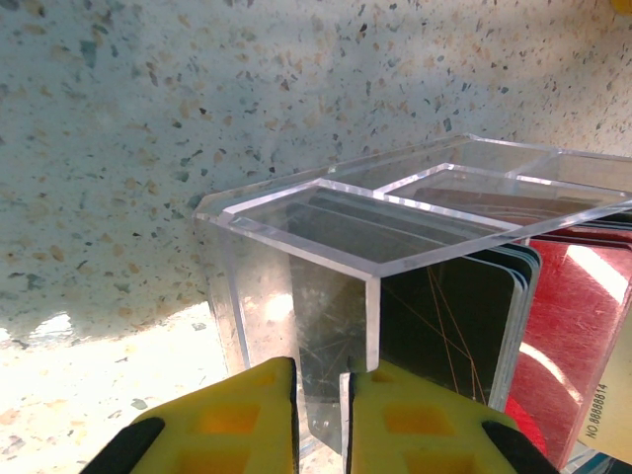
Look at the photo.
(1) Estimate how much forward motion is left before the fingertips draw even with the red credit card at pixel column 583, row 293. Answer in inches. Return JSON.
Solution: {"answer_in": 0.2}
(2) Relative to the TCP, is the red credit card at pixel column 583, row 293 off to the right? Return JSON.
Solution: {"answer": true}
